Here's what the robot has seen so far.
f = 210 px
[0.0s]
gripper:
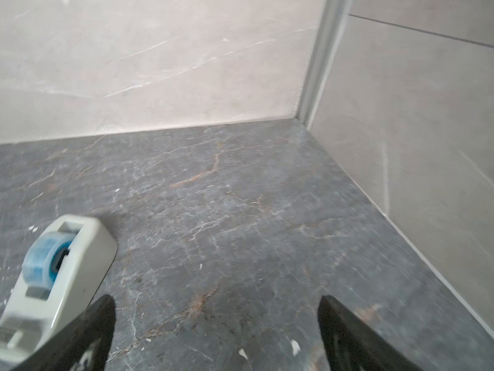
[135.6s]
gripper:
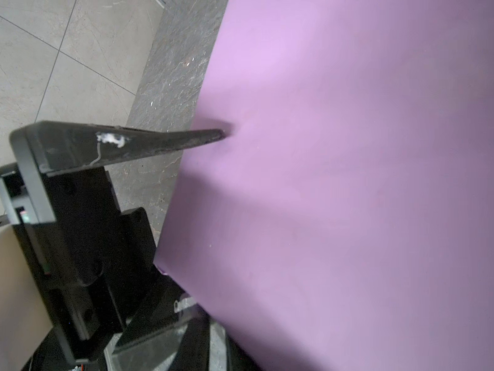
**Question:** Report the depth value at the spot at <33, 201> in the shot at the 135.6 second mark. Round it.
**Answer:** Around 8 centimeters.

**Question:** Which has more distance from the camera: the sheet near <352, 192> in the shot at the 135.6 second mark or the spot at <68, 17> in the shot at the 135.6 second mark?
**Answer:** The spot at <68, 17> in the shot at the 135.6 second mark, by depth.

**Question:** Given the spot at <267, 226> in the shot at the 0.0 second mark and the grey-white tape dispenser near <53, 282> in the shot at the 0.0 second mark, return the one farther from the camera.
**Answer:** I think the spot at <267, 226> in the shot at the 0.0 second mark.

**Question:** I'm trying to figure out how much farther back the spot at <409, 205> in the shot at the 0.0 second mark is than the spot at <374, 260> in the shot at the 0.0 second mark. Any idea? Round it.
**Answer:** Approximately 7 centimeters.

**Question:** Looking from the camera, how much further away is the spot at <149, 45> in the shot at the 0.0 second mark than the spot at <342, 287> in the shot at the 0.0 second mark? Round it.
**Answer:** The gap is 12 centimeters.

